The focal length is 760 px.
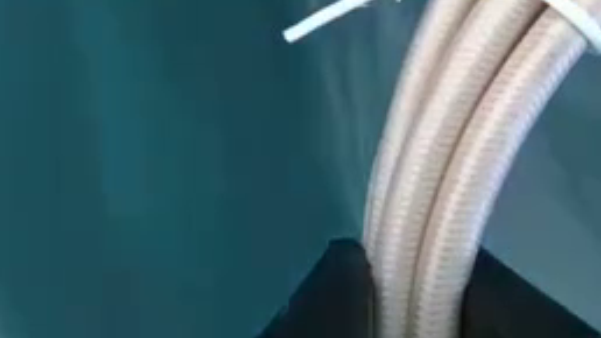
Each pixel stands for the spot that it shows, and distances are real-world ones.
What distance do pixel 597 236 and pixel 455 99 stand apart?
0.138 m

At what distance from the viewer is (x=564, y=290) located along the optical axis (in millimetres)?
222

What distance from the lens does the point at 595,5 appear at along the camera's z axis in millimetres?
94

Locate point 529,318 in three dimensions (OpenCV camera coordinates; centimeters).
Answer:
(2.4, 1.6, 7.9)

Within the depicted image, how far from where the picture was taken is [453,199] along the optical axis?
0.098m

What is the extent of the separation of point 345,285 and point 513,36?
4.0 centimetres

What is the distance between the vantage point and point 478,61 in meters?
0.098

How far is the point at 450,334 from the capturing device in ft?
0.310

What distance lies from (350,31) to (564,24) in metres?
0.128

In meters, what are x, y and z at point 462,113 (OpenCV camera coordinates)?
(0.022, -0.008, 0.100)

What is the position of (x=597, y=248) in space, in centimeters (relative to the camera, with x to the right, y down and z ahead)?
(8.7, 2.3, 21.8)

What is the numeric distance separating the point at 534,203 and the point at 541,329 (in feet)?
0.483

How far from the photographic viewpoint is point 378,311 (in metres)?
0.101

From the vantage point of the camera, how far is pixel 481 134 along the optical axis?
3.83 inches

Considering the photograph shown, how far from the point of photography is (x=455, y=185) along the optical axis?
0.322 ft

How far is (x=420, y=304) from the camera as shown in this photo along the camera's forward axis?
97mm
